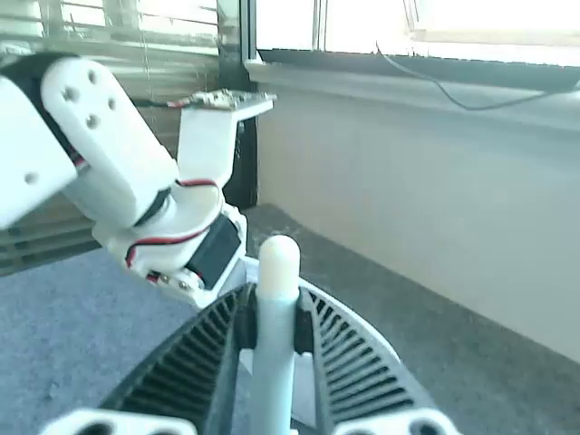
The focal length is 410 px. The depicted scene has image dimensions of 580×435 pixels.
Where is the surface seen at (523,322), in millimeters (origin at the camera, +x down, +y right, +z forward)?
(126, 269, 496)

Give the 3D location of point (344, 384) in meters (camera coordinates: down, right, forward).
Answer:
(0.035, 0.009, 0.086)

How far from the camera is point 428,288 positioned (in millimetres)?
590

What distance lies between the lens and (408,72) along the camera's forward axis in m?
0.482

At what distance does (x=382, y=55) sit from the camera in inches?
19.76

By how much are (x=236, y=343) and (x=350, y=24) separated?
3.081 feet

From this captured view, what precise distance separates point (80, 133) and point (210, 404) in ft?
0.335

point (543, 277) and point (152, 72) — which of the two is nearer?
point (543, 277)

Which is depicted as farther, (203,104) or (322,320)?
(203,104)

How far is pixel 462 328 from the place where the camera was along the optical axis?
505 millimetres

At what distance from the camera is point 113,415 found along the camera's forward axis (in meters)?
0.072

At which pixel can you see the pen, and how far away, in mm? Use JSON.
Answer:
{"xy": [276, 263], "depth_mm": 118}

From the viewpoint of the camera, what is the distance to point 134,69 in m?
0.672

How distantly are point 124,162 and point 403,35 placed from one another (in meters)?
1.029

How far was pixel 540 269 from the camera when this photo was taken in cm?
46.5

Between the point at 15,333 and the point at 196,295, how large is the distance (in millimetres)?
388

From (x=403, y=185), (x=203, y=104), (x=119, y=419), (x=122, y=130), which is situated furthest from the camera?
(x=403, y=185)

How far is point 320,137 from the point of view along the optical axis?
0.683 m
